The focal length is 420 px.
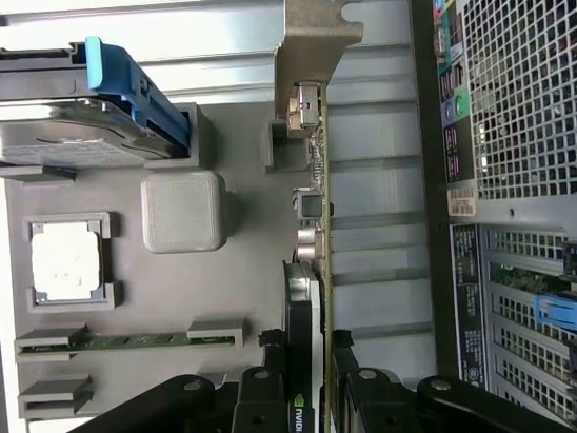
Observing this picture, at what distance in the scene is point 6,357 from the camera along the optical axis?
0.288m

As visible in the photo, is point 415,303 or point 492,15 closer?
point 492,15

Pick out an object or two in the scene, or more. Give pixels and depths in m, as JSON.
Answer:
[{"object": "silver hard drive", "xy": [53, 135], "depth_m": 0.166}, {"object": "processor", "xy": [66, 260], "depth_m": 0.266}, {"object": "blue caddy", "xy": [132, 86], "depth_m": 0.141}, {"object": "green memory stick", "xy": [121, 341], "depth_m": 0.268}, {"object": "gpu", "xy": [317, 235], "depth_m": 0.157}]

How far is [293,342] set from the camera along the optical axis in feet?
0.459

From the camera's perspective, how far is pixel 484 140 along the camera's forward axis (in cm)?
22.5

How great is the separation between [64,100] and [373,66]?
0.217 metres

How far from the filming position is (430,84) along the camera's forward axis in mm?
276

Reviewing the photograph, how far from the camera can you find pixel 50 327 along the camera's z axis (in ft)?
0.919

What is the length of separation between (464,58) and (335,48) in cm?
14.5

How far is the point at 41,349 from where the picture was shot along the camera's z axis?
0.259 metres

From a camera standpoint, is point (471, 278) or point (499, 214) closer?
point (499, 214)

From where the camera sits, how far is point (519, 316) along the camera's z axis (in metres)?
0.243

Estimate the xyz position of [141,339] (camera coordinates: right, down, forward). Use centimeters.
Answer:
(-9.7, 8.2, 27.3)

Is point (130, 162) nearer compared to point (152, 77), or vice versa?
point (130, 162)

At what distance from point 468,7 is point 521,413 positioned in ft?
0.717

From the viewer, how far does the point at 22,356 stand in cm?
25.5

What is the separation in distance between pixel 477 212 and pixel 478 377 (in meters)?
0.120

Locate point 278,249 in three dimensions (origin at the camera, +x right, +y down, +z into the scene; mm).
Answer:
(-7, 23, 289)
